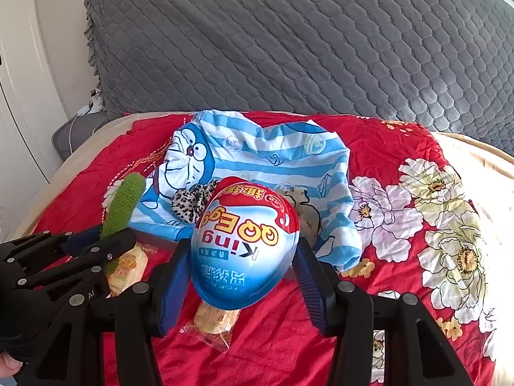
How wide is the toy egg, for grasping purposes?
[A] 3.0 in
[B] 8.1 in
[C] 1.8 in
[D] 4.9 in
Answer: C
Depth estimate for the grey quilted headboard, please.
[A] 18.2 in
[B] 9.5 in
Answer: A
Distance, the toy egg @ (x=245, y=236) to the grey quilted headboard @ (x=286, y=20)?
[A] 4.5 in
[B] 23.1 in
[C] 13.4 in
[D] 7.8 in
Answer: B
